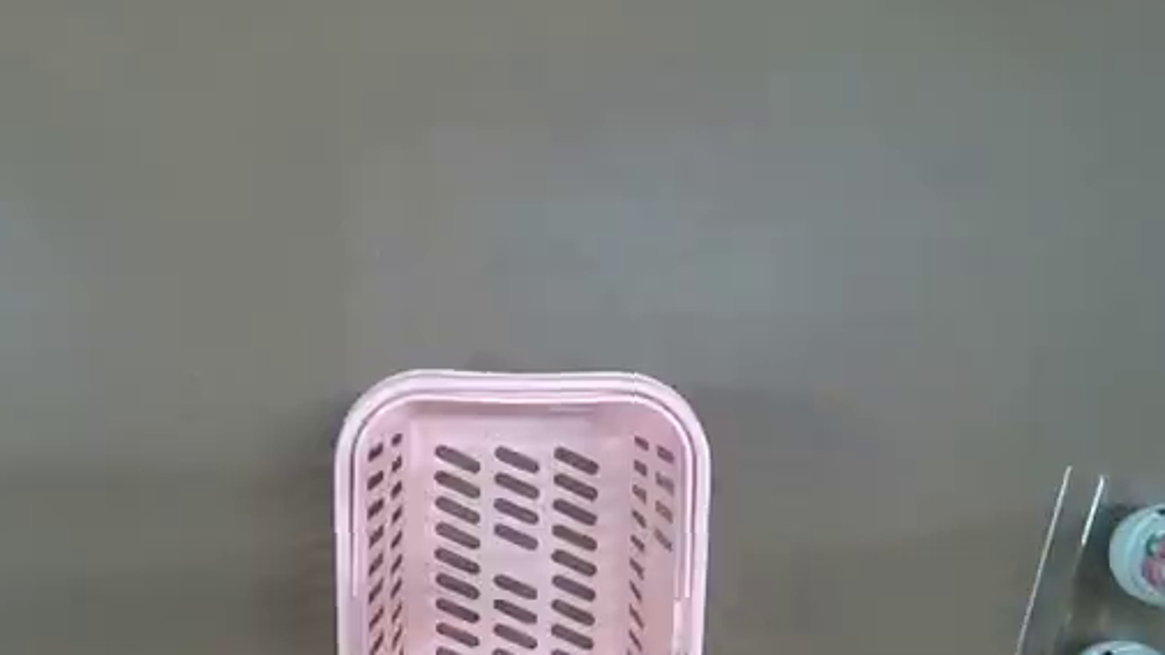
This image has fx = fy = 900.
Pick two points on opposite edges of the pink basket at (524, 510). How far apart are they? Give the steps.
Real size ≈ 19.7 cm
Opposite edges: (340, 616), (702, 616)
Size in the image = 702 − 340 = 362 px
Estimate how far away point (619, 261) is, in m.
0.61
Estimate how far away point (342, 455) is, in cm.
47.4
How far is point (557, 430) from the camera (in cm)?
62.2
